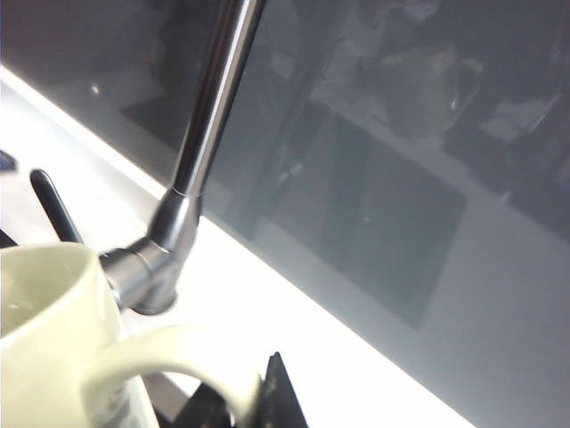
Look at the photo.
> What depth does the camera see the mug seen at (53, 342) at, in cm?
7.9
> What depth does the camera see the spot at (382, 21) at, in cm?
26.1
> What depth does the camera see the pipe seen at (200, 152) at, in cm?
27.8
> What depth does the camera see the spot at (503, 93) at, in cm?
24.9
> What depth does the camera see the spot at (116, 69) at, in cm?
38.8
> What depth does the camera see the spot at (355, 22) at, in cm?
26.8
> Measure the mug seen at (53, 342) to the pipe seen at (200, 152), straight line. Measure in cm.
21.0
